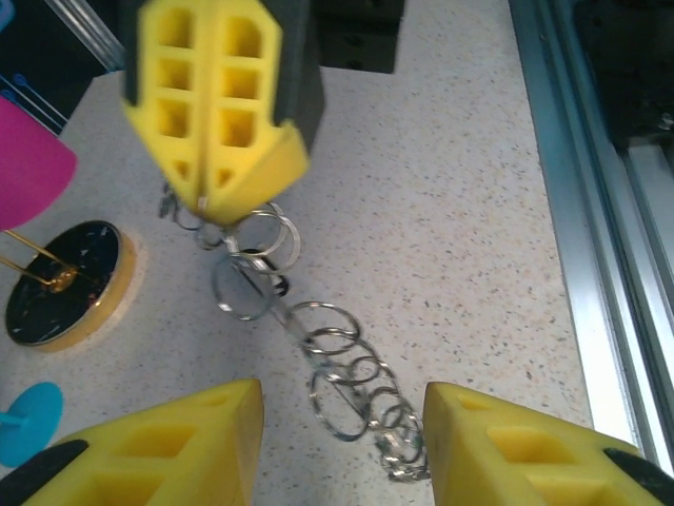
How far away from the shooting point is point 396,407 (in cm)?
27.8

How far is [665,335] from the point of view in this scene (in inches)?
9.99

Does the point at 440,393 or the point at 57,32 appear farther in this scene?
the point at 57,32

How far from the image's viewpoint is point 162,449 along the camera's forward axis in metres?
0.073

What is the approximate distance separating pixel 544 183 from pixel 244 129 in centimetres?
29.7

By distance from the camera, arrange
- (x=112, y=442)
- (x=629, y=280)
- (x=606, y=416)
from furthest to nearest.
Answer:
(x=629, y=280)
(x=606, y=416)
(x=112, y=442)

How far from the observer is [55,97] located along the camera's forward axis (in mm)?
678

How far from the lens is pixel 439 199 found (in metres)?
0.361

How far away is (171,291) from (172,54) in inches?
13.29

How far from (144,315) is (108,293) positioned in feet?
0.155

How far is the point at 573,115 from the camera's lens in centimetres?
36.7

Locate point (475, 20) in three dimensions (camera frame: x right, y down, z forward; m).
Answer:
(0.161, -0.269, 0.471)

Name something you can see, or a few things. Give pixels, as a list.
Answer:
- keyring (334, 339)

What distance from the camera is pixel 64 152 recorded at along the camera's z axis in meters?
0.317

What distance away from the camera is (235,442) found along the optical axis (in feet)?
0.236

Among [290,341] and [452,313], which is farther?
[290,341]

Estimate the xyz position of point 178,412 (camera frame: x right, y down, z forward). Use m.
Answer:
(-0.029, 0.029, 0.073)

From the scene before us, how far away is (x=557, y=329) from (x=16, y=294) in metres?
0.543
